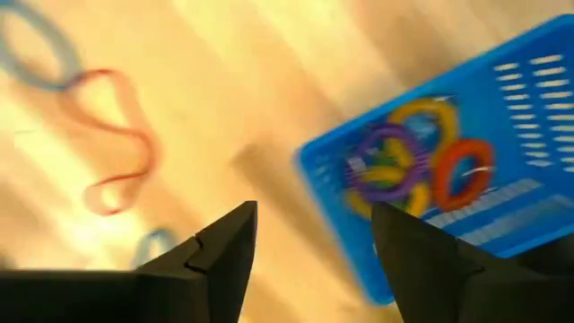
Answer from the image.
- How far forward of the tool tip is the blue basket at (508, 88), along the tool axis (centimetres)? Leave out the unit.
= 9.9
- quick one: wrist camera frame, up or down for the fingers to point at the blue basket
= up
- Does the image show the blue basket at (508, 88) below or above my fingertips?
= Above.
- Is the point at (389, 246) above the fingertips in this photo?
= No.
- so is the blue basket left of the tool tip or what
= No.
